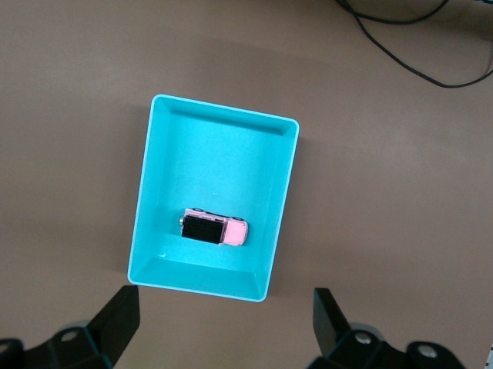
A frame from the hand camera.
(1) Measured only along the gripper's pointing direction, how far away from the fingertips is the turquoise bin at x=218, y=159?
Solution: Around 44 centimeters forward.
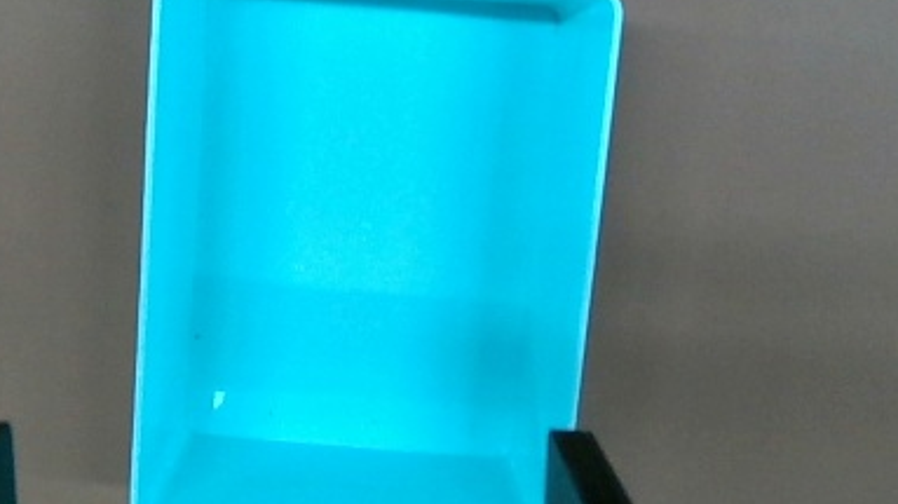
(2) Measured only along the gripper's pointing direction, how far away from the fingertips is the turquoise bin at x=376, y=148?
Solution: Around 42 centimeters forward.
